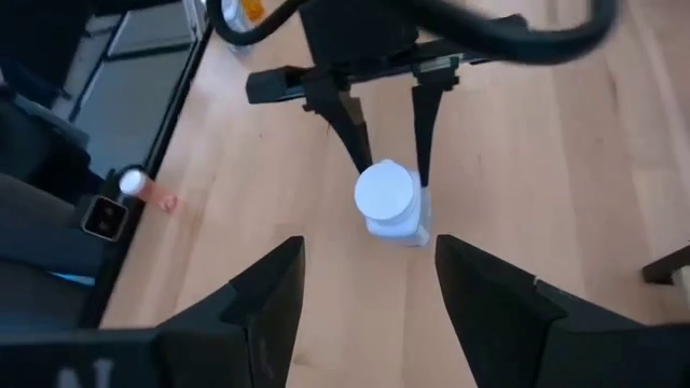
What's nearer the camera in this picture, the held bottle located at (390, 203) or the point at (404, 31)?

The point at (404, 31)

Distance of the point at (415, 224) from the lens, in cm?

23.2 centimeters

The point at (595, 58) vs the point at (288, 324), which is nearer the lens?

The point at (288, 324)

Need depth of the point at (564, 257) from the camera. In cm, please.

28.5 centimeters

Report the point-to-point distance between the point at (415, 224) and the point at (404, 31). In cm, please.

11.8 centimeters

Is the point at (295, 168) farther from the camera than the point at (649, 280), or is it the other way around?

The point at (295, 168)

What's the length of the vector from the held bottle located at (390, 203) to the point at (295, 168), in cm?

20.1 centimeters

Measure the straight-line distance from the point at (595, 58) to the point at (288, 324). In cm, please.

42.0 centimeters

